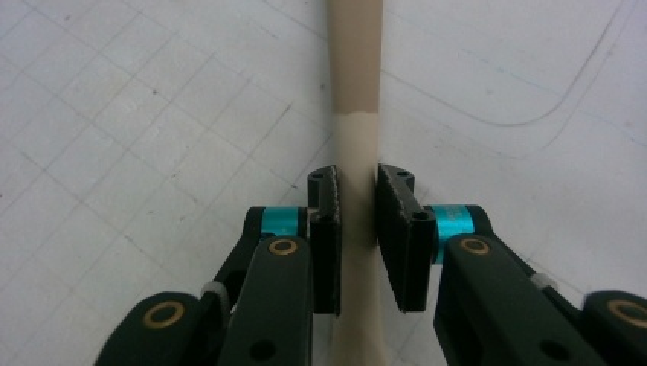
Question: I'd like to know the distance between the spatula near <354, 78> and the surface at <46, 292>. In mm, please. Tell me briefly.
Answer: Best guess: 120 mm.

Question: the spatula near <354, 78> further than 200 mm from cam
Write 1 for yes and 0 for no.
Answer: 0

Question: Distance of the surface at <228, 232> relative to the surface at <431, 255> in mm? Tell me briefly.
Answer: Around 68 mm, point to point.

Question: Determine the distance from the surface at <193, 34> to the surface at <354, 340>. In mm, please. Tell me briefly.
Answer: It comes to 127 mm.

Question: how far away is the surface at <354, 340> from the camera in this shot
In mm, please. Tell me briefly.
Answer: Roughly 87 mm.

